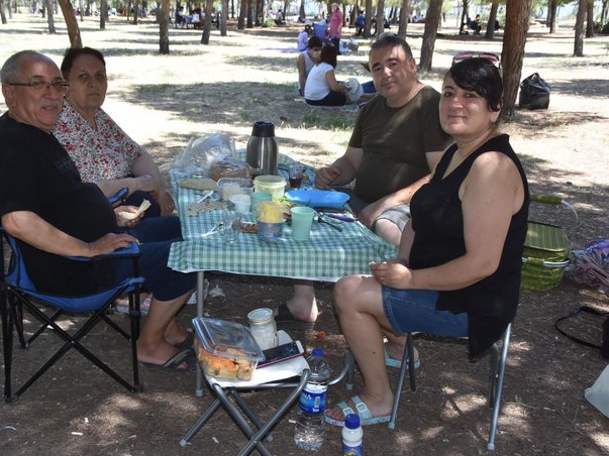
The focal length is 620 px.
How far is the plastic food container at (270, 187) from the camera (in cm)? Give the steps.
Edge pixels: (253, 184), (286, 184)
True size across the view ~ 16.9 cm
Size in the image = 286 - 253 = 33 px
Distance from the camera = focal length * true size / size in the image = 620 * 16.9 / 33 = 317.5 cm
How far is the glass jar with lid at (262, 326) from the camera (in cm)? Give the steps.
Edge pixels: (258, 308), (268, 349)
True size across the view ~ 18.7 cm
Size in the image = sqrt((268 - 258)**2 + (349 - 308)**2) = 42 px
Distance from the camera = focal length * true size / size in the image = 620 * 18.7 / 42 = 276.0 cm
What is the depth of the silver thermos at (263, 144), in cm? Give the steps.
Edge pixels: (261, 120), (261, 175)
True size across the view ~ 32.2 cm
Size in the image = 175 - 120 = 55 px
Distance from the camera = focal length * true size / size in the image = 620 * 32.2 / 55 = 363.0 cm
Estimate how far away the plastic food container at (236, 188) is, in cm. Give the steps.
Edge pixels: (217, 189), (252, 189)
True size across the view ~ 18.1 cm
Size in the image = 252 - 217 = 35 px
Distance from the camera = focal length * true size / size in the image = 620 * 18.1 / 35 = 320.6 cm
